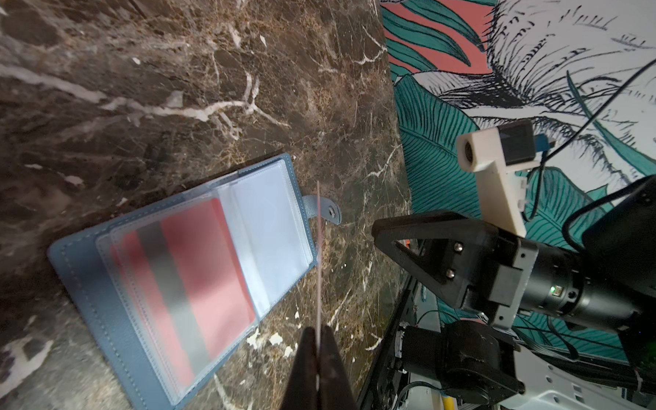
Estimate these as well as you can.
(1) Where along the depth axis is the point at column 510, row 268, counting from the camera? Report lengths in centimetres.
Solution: Approximately 18.2 cm.
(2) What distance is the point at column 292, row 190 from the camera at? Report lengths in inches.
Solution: Approximately 8.5 in.
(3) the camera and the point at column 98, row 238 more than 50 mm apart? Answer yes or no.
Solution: Yes.
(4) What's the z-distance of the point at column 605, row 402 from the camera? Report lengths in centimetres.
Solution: Approximately 31.5 cm.
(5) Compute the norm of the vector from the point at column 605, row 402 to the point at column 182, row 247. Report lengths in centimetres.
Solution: Approximately 48.5 cm.
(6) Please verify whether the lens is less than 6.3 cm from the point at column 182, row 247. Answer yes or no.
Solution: No.
